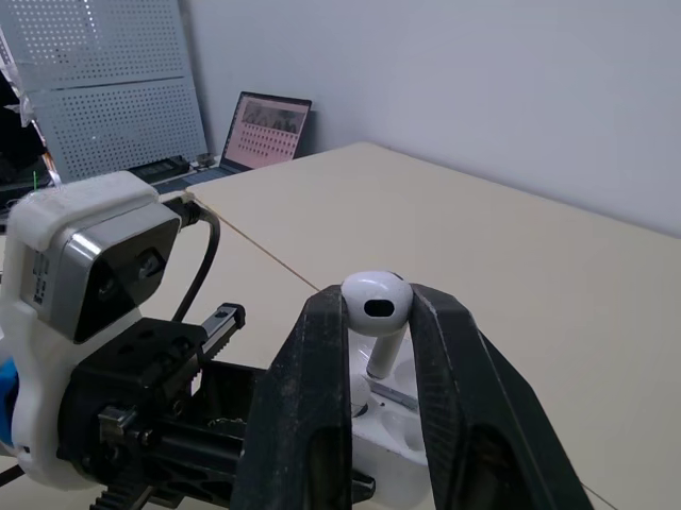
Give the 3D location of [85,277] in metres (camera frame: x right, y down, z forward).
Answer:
(-0.075, 0.007, 0.119)

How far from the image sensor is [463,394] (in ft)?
0.208

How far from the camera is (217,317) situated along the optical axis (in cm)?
18.5

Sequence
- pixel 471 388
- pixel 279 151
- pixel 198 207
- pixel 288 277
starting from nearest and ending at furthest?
pixel 471 388, pixel 198 207, pixel 288 277, pixel 279 151

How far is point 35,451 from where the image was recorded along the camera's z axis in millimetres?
138

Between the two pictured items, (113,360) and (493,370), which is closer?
(493,370)

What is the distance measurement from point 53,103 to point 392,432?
1.455 m

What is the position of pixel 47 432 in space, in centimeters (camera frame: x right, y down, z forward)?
(-10.2, 6.2, 14.0)

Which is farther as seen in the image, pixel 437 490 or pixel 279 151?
pixel 279 151

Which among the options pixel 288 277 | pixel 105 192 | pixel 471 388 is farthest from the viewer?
pixel 288 277

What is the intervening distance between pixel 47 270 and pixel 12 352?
0.039 metres

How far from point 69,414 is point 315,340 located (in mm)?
119

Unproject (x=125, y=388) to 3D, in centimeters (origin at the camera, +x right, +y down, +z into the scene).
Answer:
(-7.2, 4.4, 13.5)

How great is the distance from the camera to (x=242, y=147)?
1115 millimetres

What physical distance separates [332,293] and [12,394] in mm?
143

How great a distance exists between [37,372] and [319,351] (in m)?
0.120

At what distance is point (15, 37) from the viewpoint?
109.5cm

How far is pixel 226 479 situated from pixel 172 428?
0.087 feet

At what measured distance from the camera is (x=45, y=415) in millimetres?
140

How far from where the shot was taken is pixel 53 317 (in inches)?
5.03

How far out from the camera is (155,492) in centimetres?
14.7

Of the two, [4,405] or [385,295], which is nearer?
[385,295]

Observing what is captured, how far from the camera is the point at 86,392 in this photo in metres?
0.139
